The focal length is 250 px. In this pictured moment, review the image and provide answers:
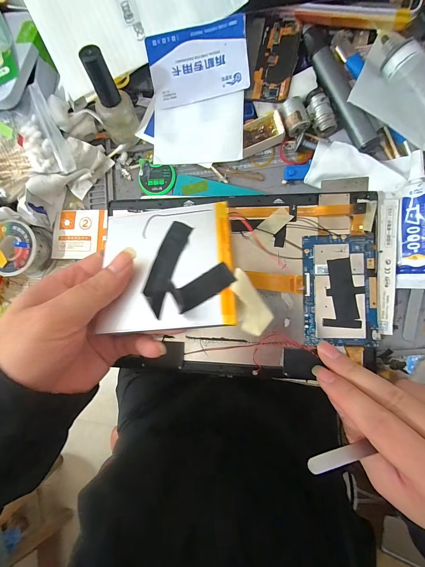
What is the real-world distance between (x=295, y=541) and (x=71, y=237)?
1.213 feet

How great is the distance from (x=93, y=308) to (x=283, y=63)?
25.7 cm

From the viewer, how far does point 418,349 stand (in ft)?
0.698

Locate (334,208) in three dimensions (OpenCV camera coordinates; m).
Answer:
(0.102, -0.063, 0.210)

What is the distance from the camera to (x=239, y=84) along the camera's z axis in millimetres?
220

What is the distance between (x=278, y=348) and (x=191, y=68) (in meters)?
0.258

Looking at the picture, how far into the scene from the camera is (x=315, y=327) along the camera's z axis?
21.1cm

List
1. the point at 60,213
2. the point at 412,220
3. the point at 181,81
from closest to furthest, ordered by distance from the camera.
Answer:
the point at 412,220 → the point at 181,81 → the point at 60,213

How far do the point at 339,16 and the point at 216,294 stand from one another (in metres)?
0.258

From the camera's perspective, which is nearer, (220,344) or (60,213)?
(220,344)

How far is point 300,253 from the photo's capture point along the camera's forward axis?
21.4 cm

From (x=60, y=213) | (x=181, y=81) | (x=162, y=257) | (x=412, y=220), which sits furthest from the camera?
(x=60, y=213)

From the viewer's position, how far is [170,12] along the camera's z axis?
212 millimetres

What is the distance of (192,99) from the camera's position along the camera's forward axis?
0.229 m

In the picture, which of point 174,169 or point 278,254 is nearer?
point 278,254

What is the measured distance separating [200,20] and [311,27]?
0.097 metres

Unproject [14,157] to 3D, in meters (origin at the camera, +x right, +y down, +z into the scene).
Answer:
(-0.188, -0.120, 0.237)

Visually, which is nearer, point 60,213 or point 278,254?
point 278,254

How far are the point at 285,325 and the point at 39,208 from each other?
0.271 m

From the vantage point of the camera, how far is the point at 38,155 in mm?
231

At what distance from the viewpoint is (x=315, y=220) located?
0.702ft

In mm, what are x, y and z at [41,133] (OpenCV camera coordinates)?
(-157, -138, 230)

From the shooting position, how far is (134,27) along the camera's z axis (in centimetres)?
21.6
